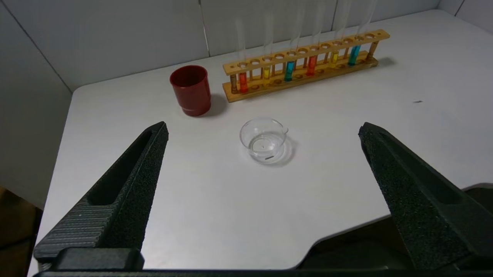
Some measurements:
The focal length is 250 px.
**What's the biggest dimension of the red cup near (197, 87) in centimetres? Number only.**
11.1

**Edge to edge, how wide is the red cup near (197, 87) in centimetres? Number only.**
7.4

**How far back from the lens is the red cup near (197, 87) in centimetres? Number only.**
50.9

